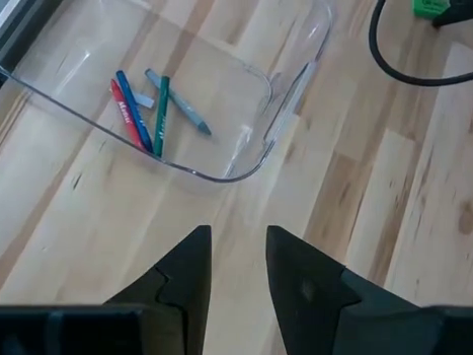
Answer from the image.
Input: What move in the gripper's own frame would carry the fingertips to the grey-blue crayon at (194, 118), in meters? Return JSON. Use signs: + is right and up and forward.
Output: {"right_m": -0.029, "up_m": 0.009, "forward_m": 0.220}
Input: aim check on the red crayon at (132, 130), tolerance 0.05 meters
Return JSON.
Output: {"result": false}
Input: The red crayon at (132, 130) — how far ahead of the fingertips along the approach axis, in meters? Return JSON.
Output: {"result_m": 0.209}
